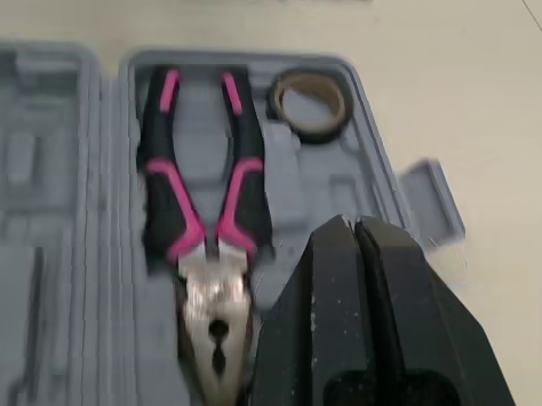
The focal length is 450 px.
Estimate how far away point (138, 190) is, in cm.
18.6
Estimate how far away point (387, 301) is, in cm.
6.5
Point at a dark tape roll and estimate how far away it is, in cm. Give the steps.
Location: (317, 86)
Opposite edges: (277, 79), (342, 129)
Size in pixels = √((342 - 277)² + (129 - 79)²) = 82 px
Real size ≈ 4.3 cm
Distance = focal length · real size / size in pixels = 450 · 4.3 / 82 = 23.6 cm
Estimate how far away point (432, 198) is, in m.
0.20
